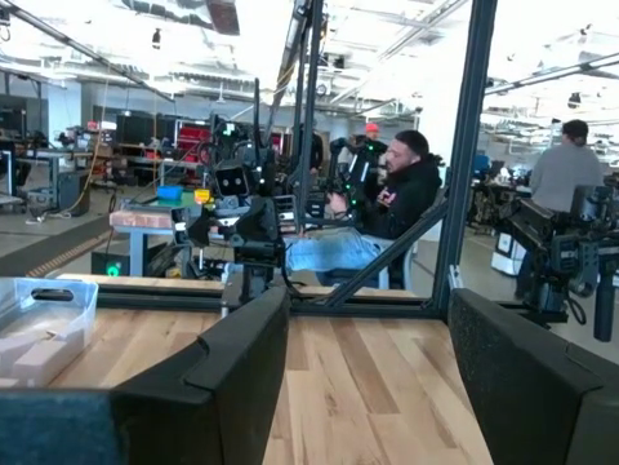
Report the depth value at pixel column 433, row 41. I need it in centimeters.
414.9 centimeters
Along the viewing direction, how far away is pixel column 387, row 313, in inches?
30.7 inches
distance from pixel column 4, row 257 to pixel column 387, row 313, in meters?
3.416 meters
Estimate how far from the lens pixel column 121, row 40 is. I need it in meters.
4.409 meters
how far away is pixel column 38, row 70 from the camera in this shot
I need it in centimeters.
459.2 centimeters
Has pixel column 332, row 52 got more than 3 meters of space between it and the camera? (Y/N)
Y
